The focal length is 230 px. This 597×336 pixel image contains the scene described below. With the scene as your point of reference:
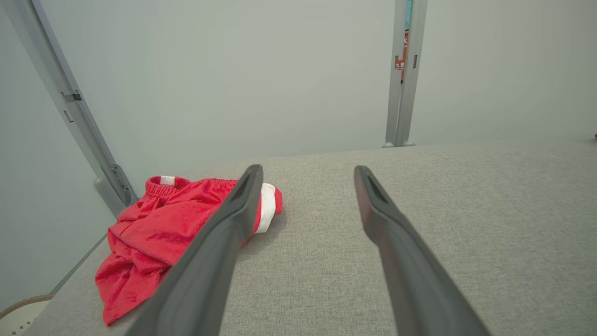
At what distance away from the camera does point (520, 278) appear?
190 millimetres

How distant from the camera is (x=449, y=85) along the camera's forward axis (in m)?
0.655

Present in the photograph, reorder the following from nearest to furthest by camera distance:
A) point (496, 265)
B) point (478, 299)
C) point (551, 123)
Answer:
point (478, 299), point (496, 265), point (551, 123)

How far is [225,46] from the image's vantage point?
0.622 metres

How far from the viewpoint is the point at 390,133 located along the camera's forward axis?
73.3 cm

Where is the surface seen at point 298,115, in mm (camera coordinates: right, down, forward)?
(1, -139, 712)

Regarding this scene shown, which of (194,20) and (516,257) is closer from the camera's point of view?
(516,257)

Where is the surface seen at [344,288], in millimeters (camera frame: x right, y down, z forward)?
(42, 116, 204)

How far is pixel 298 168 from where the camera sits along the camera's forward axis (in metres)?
0.402

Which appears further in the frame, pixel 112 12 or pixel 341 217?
pixel 112 12

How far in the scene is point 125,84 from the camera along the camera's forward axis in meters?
0.676

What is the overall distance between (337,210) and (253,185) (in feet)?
0.710

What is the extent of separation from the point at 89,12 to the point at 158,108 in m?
0.297

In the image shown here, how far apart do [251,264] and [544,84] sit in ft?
3.102

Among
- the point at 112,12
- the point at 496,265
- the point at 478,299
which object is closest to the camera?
the point at 478,299

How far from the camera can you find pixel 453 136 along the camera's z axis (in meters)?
0.730

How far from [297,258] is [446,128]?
27.78 inches

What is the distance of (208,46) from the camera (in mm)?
623

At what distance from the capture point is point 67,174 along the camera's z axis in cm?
60.7

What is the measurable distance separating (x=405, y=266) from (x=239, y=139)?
73.4 cm

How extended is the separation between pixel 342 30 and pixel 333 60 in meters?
0.077

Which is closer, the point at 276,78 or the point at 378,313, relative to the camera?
the point at 378,313

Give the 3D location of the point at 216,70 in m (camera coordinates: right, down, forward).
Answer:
(-0.235, -0.260, 0.653)
